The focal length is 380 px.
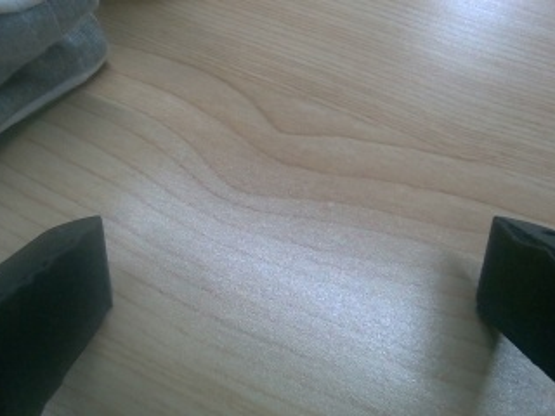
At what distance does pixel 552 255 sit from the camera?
0.069 metres

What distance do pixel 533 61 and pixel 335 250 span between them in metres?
0.104

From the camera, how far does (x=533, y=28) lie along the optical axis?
14.5 cm

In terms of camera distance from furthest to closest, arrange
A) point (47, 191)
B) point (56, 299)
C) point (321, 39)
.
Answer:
1. point (321, 39)
2. point (47, 191)
3. point (56, 299)

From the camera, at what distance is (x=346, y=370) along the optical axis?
0.090 m

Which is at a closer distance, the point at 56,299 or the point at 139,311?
the point at 56,299

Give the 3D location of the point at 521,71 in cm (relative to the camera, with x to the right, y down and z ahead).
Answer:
(8.5, -4.8, 13.5)

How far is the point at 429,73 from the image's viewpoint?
0.437 feet

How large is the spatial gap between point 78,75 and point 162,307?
84 millimetres

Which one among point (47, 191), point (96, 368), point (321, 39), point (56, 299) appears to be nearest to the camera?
point (56, 299)

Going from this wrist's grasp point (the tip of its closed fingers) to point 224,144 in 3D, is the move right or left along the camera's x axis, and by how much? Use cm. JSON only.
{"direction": "left", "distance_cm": 2.0}

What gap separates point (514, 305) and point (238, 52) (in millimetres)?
113

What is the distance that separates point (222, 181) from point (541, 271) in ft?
0.258

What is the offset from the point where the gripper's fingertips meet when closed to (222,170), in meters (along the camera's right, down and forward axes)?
(-0.020, -0.018, 0.000)

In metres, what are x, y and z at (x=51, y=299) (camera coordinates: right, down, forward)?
(-0.039, 0.016, 0.062)

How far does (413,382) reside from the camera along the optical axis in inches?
3.53

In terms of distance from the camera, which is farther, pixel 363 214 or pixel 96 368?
pixel 363 214

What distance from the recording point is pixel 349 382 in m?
0.089

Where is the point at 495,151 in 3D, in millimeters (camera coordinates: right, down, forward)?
(67, -18, 120)

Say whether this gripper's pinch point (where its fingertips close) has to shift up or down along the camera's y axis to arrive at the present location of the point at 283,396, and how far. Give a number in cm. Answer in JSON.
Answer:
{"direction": "down", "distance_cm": 3.7}

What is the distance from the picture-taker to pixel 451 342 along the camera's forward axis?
3.70 inches

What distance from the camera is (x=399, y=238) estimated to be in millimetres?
106

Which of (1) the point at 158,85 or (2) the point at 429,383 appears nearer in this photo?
(2) the point at 429,383

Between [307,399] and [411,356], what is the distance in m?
0.027

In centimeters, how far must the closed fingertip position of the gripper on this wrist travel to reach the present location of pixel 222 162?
2.9

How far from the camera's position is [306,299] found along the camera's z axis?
0.097m
